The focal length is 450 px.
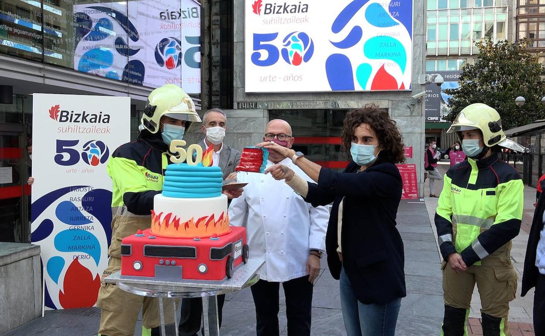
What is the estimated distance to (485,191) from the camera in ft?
11.3

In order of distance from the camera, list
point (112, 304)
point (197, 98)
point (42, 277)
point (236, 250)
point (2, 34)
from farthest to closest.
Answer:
1. point (197, 98)
2. point (2, 34)
3. point (42, 277)
4. point (112, 304)
5. point (236, 250)

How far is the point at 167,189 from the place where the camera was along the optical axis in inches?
96.2

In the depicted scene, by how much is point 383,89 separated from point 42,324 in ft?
42.6

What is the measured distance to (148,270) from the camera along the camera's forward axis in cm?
224

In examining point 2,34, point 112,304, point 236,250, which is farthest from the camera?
point 2,34

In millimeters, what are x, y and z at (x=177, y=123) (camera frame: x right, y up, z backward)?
(-645, 300, -3055)

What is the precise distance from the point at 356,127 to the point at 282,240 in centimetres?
105

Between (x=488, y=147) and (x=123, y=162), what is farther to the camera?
(x=488, y=147)

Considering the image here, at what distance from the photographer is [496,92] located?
25188 millimetres

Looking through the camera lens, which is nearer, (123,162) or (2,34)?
(123,162)

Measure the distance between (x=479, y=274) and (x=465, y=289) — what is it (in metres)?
0.18

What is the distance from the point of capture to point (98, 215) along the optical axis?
5.34m

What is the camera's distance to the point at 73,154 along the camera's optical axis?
512cm

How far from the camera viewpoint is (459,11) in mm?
54656

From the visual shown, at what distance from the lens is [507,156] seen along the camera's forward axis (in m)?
26.4

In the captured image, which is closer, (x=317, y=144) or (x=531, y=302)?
(x=531, y=302)

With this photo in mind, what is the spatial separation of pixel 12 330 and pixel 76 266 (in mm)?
919

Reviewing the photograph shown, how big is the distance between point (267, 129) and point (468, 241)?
179 centimetres

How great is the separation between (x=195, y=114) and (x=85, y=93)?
808 centimetres

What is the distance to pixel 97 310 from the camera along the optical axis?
17.1 ft

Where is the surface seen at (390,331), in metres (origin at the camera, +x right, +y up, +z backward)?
(0.74, -1.02, -2.81)

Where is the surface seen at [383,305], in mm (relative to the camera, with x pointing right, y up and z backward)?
(679, -843, -2771)
